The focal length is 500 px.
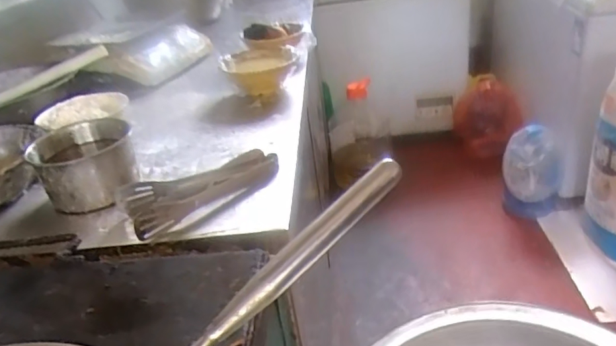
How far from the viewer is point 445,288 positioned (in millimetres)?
1866

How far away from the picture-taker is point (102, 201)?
723 millimetres

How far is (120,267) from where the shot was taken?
56.1cm

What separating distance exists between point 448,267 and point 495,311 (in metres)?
1.584

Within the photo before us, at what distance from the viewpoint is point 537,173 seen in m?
1.910

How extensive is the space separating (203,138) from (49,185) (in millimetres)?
271

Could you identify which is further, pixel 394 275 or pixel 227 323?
pixel 394 275

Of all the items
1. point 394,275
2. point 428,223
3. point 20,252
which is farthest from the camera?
point 428,223

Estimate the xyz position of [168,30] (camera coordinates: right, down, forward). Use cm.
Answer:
(-35.4, -36.0, 127.7)

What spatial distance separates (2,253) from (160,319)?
0.305m

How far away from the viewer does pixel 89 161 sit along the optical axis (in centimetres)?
69.1

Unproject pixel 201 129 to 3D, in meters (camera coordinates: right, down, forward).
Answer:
(-0.196, -0.080, 0.933)

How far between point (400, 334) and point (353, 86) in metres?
1.830

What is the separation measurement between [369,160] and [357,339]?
122.9 cm

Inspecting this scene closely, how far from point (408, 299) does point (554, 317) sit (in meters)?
1.444

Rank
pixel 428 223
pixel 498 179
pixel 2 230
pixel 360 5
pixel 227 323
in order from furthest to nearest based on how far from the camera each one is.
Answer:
pixel 498 179 → pixel 428 223 → pixel 360 5 → pixel 2 230 → pixel 227 323

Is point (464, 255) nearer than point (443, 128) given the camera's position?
Yes

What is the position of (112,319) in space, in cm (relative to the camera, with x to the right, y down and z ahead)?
(-19.0, 14.3, 49.2)

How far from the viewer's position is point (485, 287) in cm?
191.1

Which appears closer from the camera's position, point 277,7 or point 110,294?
point 110,294

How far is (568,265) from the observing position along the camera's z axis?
1.797 meters

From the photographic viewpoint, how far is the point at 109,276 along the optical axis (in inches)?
21.53

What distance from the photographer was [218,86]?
3.652 feet
